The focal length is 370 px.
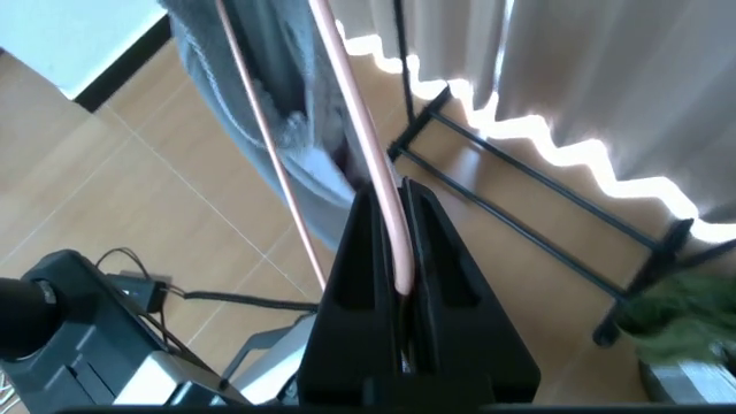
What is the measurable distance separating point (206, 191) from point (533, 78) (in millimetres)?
1087

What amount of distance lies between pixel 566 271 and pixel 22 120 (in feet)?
7.522

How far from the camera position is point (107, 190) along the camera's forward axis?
142.8 cm

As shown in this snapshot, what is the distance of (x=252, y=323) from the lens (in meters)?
1.113

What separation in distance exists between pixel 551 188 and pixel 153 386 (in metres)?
1.038

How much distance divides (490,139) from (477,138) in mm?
38

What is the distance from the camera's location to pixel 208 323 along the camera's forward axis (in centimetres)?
114.7

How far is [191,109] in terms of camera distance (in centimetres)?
145.7

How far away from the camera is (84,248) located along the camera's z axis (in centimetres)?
135.9

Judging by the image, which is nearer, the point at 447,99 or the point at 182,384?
the point at 182,384

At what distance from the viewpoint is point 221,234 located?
4.081 ft

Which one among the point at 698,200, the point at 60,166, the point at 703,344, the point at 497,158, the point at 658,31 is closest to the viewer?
the point at 703,344

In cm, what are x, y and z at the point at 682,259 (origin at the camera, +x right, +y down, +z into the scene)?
(77.6, 12.5, 91.4)

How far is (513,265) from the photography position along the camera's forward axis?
1.017 m

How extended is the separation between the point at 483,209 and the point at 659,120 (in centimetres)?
45.7

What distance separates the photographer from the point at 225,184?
130.6 cm

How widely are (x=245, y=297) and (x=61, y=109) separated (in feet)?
4.334

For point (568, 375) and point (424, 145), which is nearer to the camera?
point (568, 375)

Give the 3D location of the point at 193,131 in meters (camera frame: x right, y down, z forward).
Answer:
(-0.663, -0.293, 1.419)

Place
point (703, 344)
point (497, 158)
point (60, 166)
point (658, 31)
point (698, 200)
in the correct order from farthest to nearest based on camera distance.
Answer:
point (60, 166)
point (497, 158)
point (698, 200)
point (658, 31)
point (703, 344)

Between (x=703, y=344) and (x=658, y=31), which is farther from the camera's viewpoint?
(x=658, y=31)

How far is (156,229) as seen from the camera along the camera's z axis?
1314 mm

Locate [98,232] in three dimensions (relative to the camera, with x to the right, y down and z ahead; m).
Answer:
(-0.999, 0.090, 1.370)
